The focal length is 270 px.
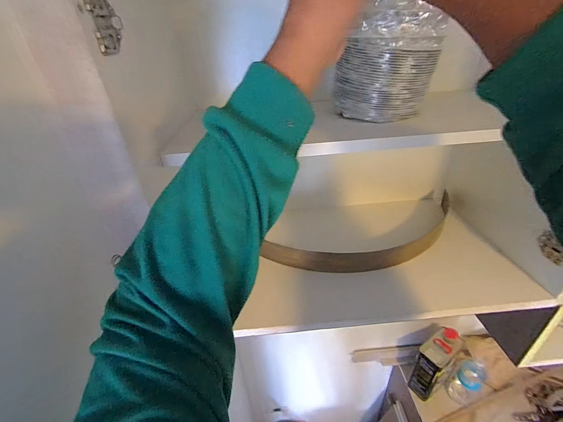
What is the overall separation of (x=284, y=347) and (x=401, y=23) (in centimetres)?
134.3

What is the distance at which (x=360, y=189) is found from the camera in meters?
0.790

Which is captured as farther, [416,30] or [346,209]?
[346,209]

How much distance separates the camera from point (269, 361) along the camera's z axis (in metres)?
1.367

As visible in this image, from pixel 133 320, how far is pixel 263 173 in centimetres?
14.2

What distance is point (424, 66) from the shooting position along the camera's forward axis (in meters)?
0.390

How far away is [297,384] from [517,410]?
2.920ft

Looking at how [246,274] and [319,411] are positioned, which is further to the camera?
[319,411]

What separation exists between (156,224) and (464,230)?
0.678 metres

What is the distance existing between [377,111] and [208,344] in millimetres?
394

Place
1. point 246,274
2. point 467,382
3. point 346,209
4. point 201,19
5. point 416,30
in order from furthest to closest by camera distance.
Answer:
1. point 467,382
2. point 346,209
3. point 201,19
4. point 416,30
5. point 246,274

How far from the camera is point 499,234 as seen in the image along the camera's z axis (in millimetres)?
645

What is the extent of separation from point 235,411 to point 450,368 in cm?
88.1

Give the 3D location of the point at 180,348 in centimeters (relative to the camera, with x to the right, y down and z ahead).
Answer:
(-7.2, 9.8, 19.4)

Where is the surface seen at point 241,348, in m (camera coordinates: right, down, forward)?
(-0.170, 0.586, 1.163)

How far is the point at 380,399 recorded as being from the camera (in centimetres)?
141.8

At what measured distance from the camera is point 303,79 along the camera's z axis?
0.683 feet

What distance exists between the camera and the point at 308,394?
4.542 feet

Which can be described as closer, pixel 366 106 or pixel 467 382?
pixel 366 106

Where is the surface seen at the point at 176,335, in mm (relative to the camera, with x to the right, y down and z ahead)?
(-76, 89, 196)

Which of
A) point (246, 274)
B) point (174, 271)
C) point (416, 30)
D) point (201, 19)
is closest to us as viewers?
point (174, 271)

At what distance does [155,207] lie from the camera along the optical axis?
216 mm

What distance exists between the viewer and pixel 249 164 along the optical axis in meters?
0.203
